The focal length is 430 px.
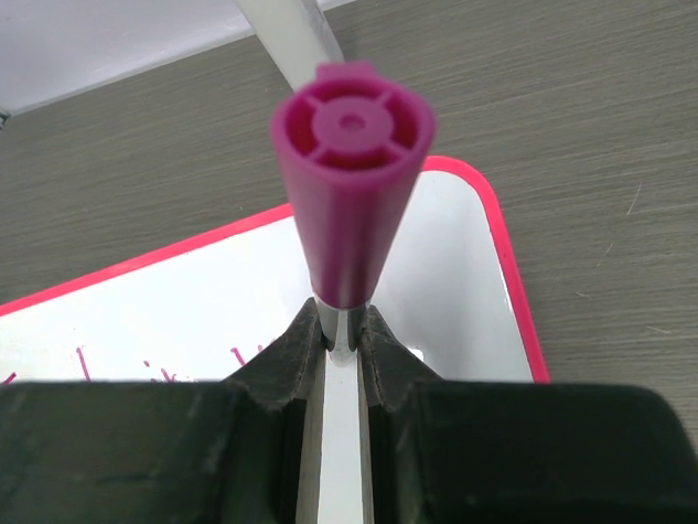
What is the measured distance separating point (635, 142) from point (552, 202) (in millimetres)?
74

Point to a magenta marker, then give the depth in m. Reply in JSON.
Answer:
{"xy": [350, 195], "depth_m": 0.046}

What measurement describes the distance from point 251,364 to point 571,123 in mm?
346

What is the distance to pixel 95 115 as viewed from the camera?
0.62 meters

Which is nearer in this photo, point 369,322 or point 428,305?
point 369,322

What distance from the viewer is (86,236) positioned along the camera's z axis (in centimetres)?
51.5

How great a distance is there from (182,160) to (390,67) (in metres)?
0.26

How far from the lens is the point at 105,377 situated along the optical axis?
0.23 meters

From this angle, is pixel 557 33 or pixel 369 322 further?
pixel 557 33

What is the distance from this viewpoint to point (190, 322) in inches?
8.45

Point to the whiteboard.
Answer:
(194, 296)

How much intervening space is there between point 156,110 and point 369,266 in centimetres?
59.4

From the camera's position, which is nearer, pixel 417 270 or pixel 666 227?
pixel 417 270

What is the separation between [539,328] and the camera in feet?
0.96

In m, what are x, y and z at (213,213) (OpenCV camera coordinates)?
(-0.141, -0.051, 0.450)

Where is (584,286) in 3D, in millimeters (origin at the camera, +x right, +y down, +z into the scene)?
(161, 17, 292)

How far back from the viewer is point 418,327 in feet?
0.59

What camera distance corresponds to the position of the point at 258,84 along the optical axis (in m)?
0.50

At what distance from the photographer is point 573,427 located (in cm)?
3.3
